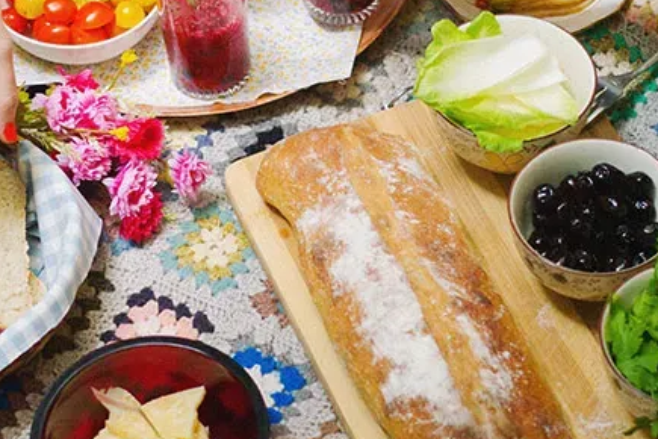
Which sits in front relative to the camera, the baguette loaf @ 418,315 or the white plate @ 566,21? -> baguette loaf
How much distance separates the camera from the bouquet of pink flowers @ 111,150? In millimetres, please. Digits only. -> 1406
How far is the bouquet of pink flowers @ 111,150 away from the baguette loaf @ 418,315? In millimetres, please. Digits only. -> 293
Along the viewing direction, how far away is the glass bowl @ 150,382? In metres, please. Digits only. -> 1.271
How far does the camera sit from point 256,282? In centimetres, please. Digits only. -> 138.2
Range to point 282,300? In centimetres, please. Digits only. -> 133.8
